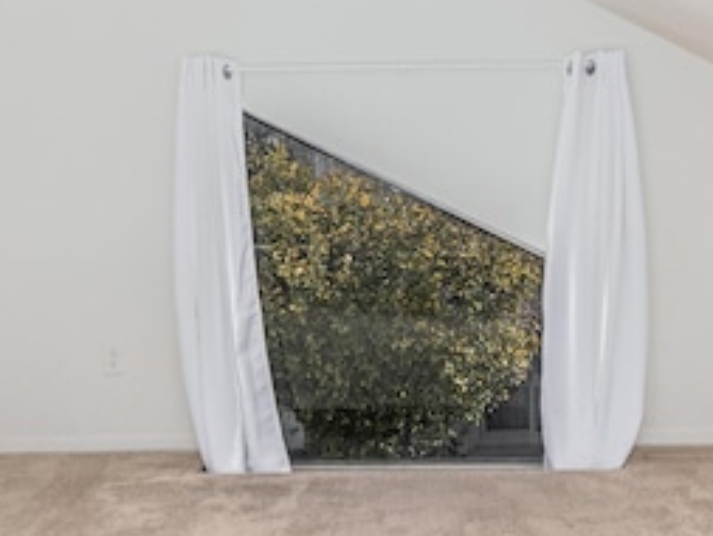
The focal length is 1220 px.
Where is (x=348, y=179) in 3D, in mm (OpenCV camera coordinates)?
(-31, -336, 4581)

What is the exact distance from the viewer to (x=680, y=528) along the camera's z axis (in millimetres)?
3642

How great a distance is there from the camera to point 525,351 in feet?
15.0

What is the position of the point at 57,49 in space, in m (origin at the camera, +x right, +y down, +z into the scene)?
(-1.15, -0.85, 4.71)

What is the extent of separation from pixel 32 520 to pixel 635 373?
2129 mm

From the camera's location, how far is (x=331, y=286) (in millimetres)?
4574

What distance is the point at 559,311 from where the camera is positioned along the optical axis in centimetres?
450

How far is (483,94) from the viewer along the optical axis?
15.2 ft

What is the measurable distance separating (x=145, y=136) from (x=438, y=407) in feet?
4.98

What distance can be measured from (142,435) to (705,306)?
2.22 metres

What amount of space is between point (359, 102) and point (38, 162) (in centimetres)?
126

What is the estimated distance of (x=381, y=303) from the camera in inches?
180

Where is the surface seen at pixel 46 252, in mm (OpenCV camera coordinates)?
(-1188, -66, 4757)

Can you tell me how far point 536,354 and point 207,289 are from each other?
48.9 inches

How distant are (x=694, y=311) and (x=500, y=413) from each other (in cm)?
86

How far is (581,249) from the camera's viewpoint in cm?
445

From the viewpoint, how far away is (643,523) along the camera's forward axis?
12.2 ft

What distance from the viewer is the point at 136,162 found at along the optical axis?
15.5 ft
